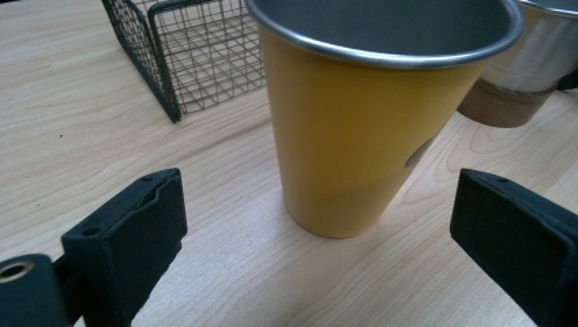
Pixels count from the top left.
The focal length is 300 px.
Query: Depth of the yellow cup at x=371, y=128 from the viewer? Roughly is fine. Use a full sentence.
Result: Relative to the camera, the yellow cup at x=371, y=128 sits at a depth of 0.09 metres.
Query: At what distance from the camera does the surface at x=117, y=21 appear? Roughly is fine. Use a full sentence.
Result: The surface at x=117, y=21 lies at roughly 0.25 metres from the camera.
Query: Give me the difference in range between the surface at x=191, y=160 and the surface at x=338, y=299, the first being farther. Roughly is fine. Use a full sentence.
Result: How much farther the surface at x=191, y=160 is than the surface at x=338, y=299 from the camera: 0.05 metres.
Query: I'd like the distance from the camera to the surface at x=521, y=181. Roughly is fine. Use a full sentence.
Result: The z-distance from the camera to the surface at x=521, y=181 is 0.19 metres.
